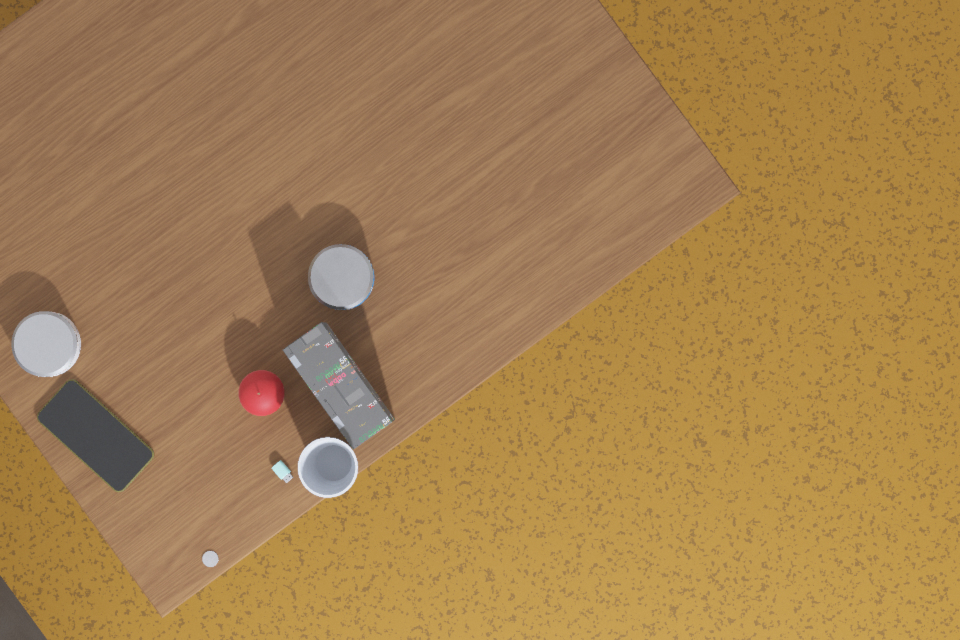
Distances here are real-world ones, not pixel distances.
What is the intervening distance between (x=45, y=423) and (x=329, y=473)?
1.235 feet

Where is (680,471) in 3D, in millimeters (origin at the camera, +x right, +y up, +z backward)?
(320, -242, -3394)

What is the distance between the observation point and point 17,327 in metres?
2.748

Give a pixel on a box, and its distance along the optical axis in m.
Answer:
[338, 384], 2.686 m

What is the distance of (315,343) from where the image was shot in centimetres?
268.7

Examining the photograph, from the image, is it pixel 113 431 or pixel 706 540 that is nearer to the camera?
pixel 113 431

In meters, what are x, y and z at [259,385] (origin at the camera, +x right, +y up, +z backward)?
(-0.283, -0.084, -2.726)

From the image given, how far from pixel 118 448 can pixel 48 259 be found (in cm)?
26.4

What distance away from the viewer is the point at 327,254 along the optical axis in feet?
9.011

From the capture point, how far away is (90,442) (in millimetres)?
2771

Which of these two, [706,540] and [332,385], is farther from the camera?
[706,540]

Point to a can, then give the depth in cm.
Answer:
[341,277], 274.6 cm

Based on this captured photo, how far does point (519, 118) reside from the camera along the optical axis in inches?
109.58

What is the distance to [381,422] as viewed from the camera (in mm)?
2686

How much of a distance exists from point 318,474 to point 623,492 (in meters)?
0.769

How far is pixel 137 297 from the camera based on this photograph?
278.1cm

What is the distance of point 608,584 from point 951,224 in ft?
2.610

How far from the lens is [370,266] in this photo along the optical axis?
9.018 feet
